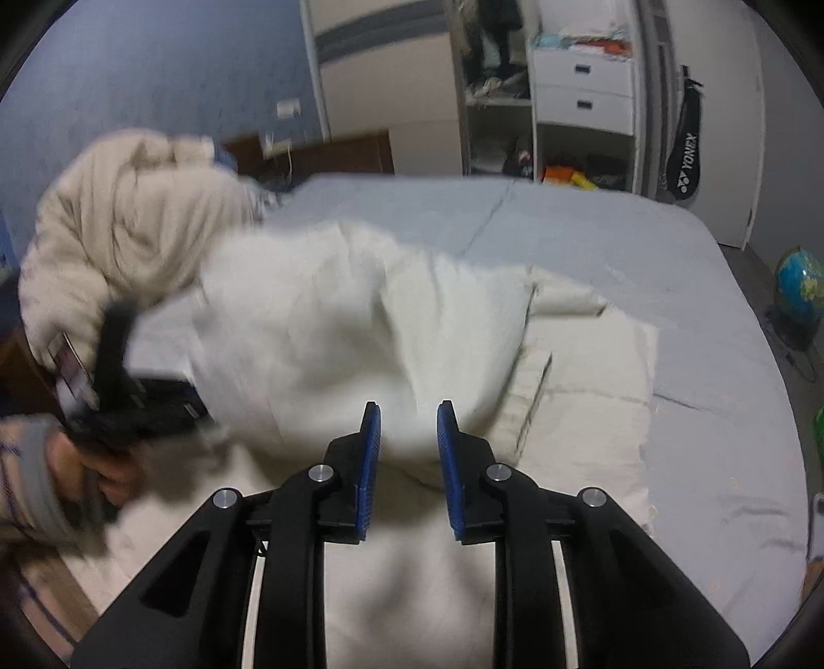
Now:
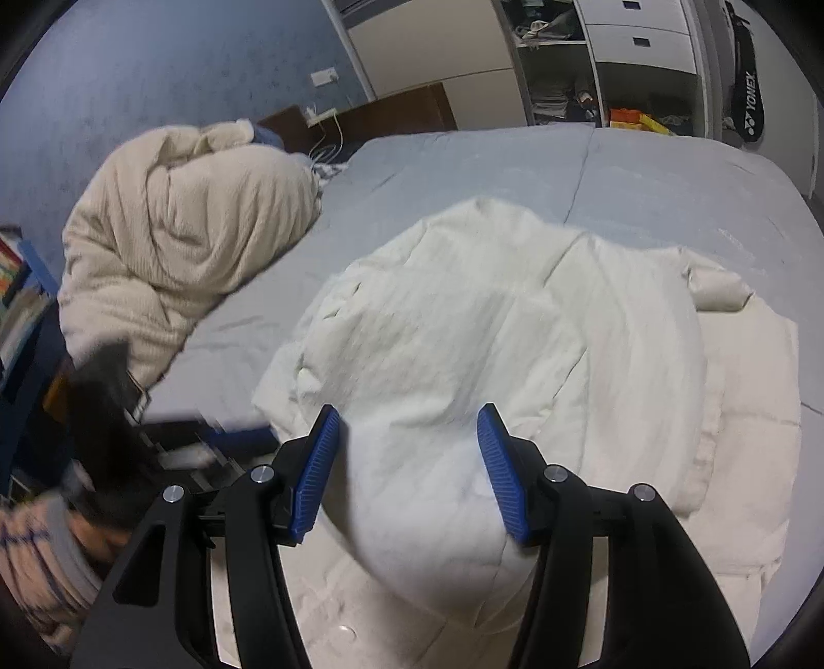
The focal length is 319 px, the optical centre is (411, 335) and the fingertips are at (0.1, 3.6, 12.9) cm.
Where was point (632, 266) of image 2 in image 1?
[464, 274]
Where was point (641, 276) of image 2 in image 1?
[471, 282]
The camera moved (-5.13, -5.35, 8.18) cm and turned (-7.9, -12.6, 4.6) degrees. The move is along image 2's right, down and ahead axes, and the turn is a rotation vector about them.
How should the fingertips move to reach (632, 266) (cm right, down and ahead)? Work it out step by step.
Match in image 1: (464, 274)
Lens distortion: too large to triangulate
Depth ~ 17.8 cm
Right of the camera ~ 15.3 cm
Down from the camera ~ -4.8 cm
Offset = (right, down, depth) - fingertips = (15.3, -4.8, 17.8) - (0.1, 3.6, 12.9) = (15.2, -8.4, 4.9) cm
Would the fingertips close on that exact spot? no
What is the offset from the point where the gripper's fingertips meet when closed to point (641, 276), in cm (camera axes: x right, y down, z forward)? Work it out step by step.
Match in image 1: (471, 282)
Lens distortion: too large to triangulate
Depth ~ 17.2 cm
Right of the camera ~ 15.7 cm
Down from the camera ~ -4.1 cm
Offset = (right, down, depth) - fingertips = (15.7, -4.1, 17.2) - (0.1, 3.6, 12.9) = (15.6, -7.7, 4.3) cm
Would the fingertips close on that exact spot? no
